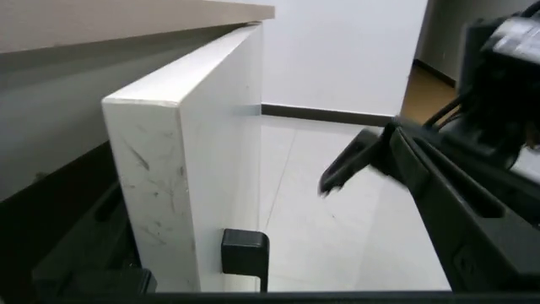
depth at the surface at (x=372, y=78) (m):
1.68
farther from camera (the surface at (x=467, y=251) vs the surface at (x=353, y=40)):
surface at (x=353, y=40)
the surface at (x=364, y=70) depth (from camera) (m):
1.66
the surface at (x=276, y=90) or the surface at (x=72, y=71) farther away:
surface at (x=276, y=90)
